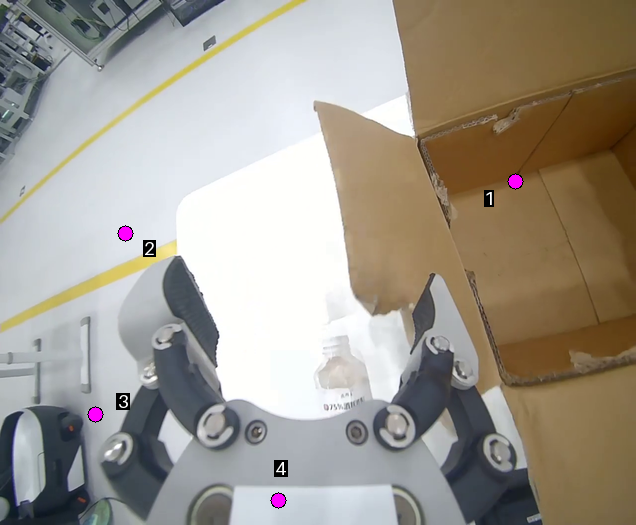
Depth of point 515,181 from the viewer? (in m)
0.33

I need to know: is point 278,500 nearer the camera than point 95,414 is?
yes

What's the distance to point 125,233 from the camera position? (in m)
1.51

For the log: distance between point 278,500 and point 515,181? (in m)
0.45

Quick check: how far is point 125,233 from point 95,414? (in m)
1.10

